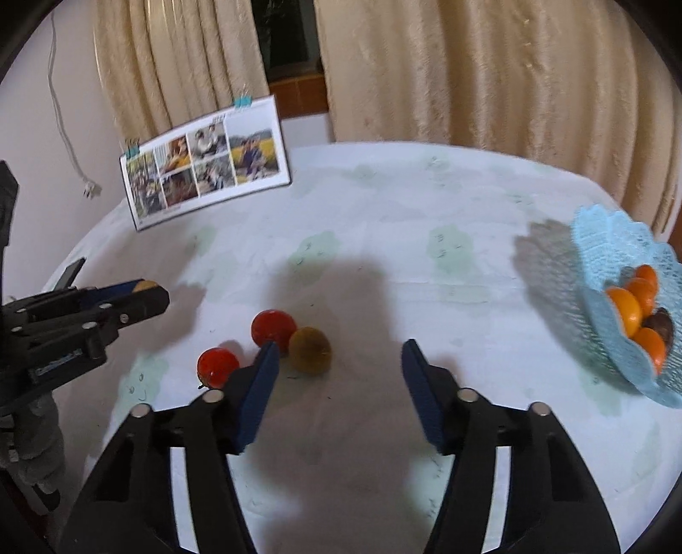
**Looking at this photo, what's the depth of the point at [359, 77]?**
49 centimetres

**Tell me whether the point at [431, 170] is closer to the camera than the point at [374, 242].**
No

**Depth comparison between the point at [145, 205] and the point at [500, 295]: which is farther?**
The point at [145, 205]

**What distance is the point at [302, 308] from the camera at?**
19 centimetres

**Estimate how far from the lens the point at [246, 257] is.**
25 centimetres

